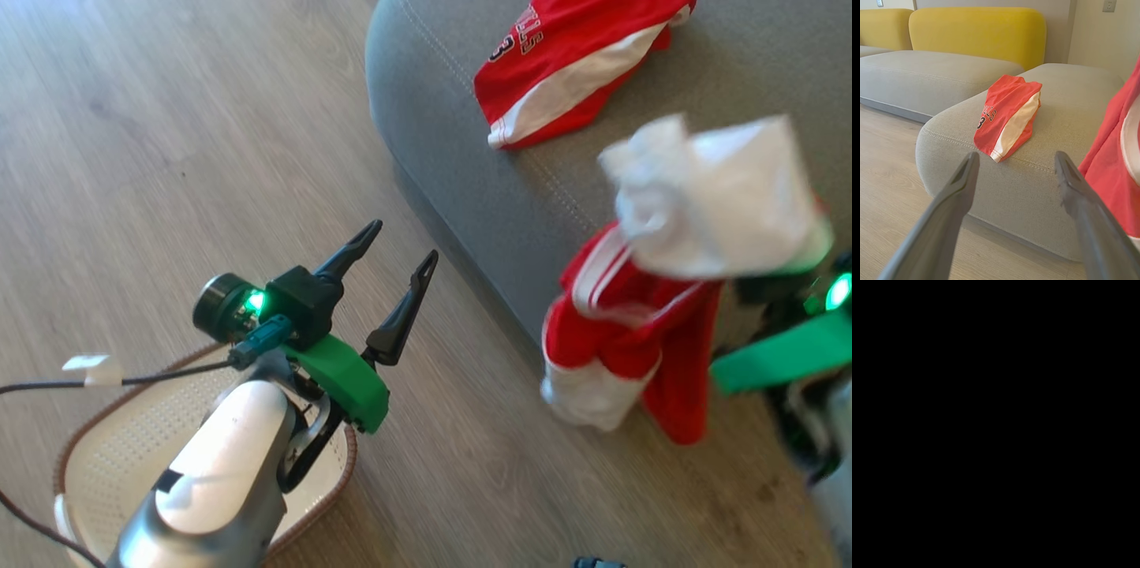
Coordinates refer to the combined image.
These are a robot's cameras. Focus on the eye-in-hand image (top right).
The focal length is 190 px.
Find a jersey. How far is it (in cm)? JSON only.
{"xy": [1008, 117], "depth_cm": 41.7}
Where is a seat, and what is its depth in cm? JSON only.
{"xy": [1074, 97], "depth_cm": 63.3}
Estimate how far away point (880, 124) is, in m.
1.157
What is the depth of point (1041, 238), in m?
0.453
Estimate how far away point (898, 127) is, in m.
1.150
